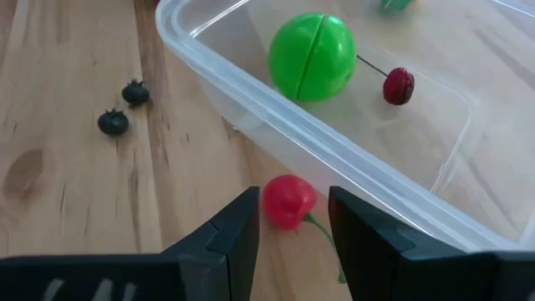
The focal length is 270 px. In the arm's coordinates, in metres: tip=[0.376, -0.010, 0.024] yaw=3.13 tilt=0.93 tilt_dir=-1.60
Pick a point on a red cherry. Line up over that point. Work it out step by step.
Red cherry: pixel (288, 195)
Where the gripper would land: (290, 220)
Error right in the image ≈ -0.001 m
Error up in the image ≈ 0.012 m
Image right, in the arm's axes = (cos(yaw), sin(yaw)) = (cos(3.13), sin(3.13)) = (-1.000, 0.012)
Image up, in the arm's axes = (-sin(yaw), cos(yaw)) = (-0.012, -1.000)
Move = error right * image right + error up * image up = -0.001 * (-1.000, 0.012) + 0.012 * (-0.012, -1.000) = (0.001, -0.012) m
Target = tip + move = (0.376, -0.010) + (0.001, -0.012) = (0.377, -0.022) m
Length of the move = sqrt(0.001^2 + (-0.012)^2) = 0.012 m
Lined up before moving (within 0.02 m)? 0.012 < 0.02, so yes
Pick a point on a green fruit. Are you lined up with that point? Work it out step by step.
Green fruit: pixel (313, 51)
Where the gripper would land: (290, 220)
Error right in the image ≈ 0.012 m
Error up in the image ≈ 0.084 m
Image right, in the arm's axes = (cos(yaw), sin(yaw)) = (cos(3.13), sin(3.13)) = (-1.000, 0.012)
Image up, in the arm's axes = (-sin(yaw), cos(yaw)) = (-0.012, -1.000)
Move = error right * image right + error up * image up = 0.012 * (-1.000, 0.012) + 0.084 * (-0.012, -1.000) = (-0.013, -0.084) m
Target = tip + move = (0.376, -0.010) + (-0.013, -0.084) = (0.363, -0.094) m
Length of the move = sqrt((-0.013)^2 + (-0.084)^2) = 0.085 m
Lined up (within 0.02 m)? 0.085 >= 0.02, so no
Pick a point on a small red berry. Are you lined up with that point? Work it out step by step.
Small red berry: pixel (398, 86)
Where the gripper would land: (290, 220)
Error right in the image ≈ 0.074 m
Error up in the image ≈ 0.090 m
Image right, in the arm's axes = (cos(yaw), sin(yaw)) = (cos(3.13), sin(3.13)) = (-1.000, 0.012)
Image up, in the arm's axes = (-sin(yaw), cos(yaw)) = (-0.012, -1.000)
Move = error right * image right + error up * image up = 0.074 * (-1.000, 0.012) + 0.090 * (-0.012, -1.000) = (-0.075, -0.089) m
Target = tip + move = (0.376, -0.010) + (-0.075, -0.089) = (0.301, -0.099) m
Length of the move = sqrt((-0.075)^2 + (-0.089)^2) = 0.116 m
Lined up (within 0.02 m)? 0.116 >= 0.02, so no
